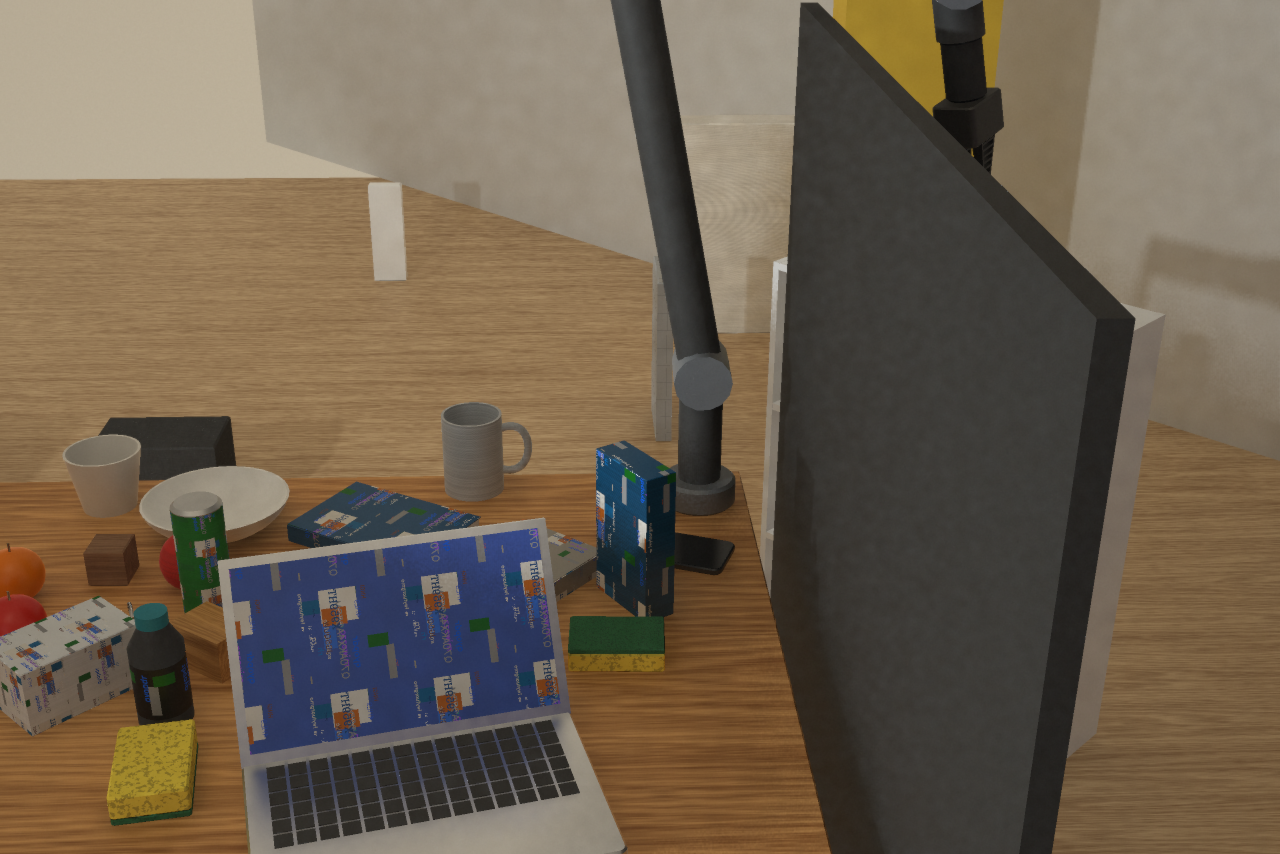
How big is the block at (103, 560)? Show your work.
Physical size ≈ 5.6 cm
Edges: (84, 560), (138, 560)
Size in pixels = 138 − 84 = 54 px
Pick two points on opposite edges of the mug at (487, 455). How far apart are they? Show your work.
Physical size ≈ 12.1 cm
Edges: (484, 403), (490, 498)
Size in pixels = √((490 − 484)² + (498 − 403)²) = 95 px
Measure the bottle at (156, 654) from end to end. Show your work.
Physical size ≈ 11.5 cm
Edges: (149, 603), (166, 721)
Size in pixels = √((166 − 149)² + (721 − 603)²) = 119 px
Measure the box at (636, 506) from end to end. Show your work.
Physical size ≈ 18.2 cm
Edges: (636, 448), (636, 615)
Size in pixels = 615 − 448 = 167 px
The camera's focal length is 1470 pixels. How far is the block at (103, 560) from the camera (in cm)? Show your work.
Depth = focal length × physical size / size in pixels = 1470 × 5.6 / 54 = 152.4 cm
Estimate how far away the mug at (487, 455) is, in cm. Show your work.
Depth = focal length × physical size / size in pixels = 1470 × 12.1 / 95 = 187.2 cm
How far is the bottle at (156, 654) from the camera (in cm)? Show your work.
Depth = focal length × physical size / size in pixels = 1470 × 11.5 / 119 = 142.1 cm
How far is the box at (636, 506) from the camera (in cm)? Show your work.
Depth = focal length × physical size / size in pixels = 1470 × 18.2 / 167 = 160.2 cm
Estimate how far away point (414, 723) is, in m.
1.368
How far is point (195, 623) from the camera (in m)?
1.480
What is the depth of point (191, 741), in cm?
133.2
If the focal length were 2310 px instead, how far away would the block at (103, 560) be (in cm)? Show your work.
Depth = focal length × physical size / size in pixels = 2310 × 5.6 / 54 = 239.6 cm
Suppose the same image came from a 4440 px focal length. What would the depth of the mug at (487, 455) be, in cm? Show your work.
Depth = focal length × physical size / size in pixels = 4440 × 12.1 / 95 = 565.5 cm
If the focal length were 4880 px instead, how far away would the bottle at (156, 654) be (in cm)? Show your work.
Depth = focal length × physical size / size in pixels = 4880 × 11.5 / 119 = 471.6 cm
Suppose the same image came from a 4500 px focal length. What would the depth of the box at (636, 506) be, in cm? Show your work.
Depth = focal length × physical size / size in pixels = 4500 × 18.2 / 167 = 490.4 cm
